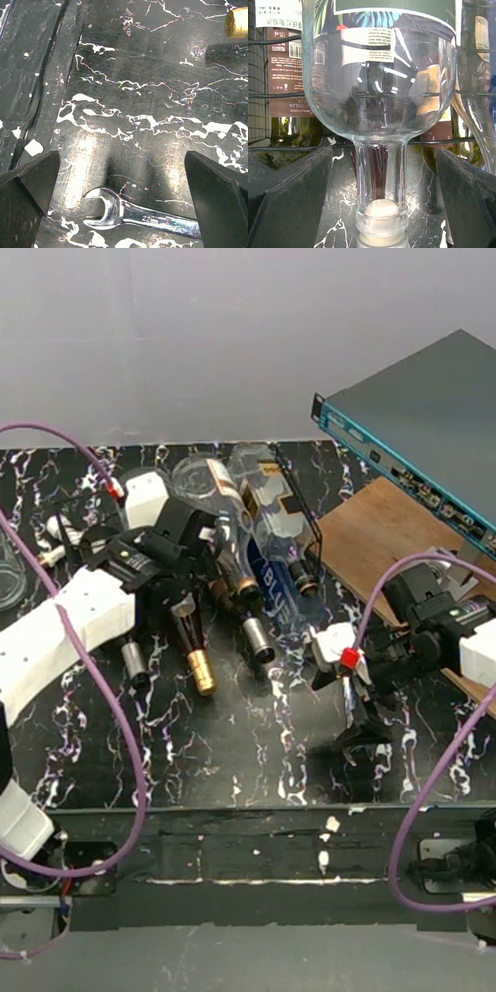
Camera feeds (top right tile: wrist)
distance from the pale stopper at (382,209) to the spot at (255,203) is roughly 8 centimeters
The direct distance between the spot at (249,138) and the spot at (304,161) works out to 13 centimeters.
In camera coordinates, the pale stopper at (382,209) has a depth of 13 centimeters.
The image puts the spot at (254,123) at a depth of 21 centimeters.
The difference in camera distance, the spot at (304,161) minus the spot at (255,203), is 5 centimeters.
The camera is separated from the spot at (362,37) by 10 centimeters.
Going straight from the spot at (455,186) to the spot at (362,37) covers 8 centimeters.
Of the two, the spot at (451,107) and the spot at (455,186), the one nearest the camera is the spot at (455,186).
